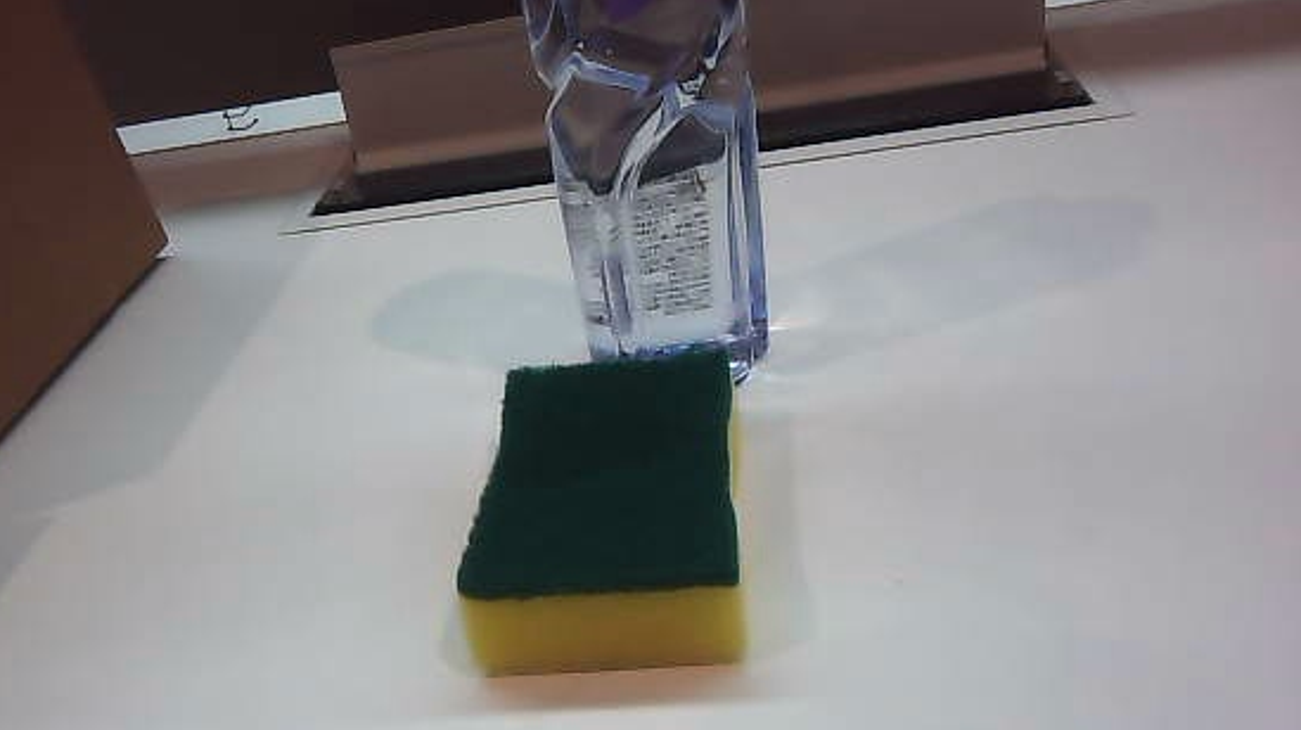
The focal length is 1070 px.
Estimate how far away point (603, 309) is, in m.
0.35
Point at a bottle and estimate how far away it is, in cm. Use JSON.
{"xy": [641, 39], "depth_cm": 28.7}
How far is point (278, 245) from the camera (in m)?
0.54
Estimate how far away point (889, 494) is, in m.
0.30
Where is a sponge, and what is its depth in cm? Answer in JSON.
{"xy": [598, 562], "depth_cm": 26.1}
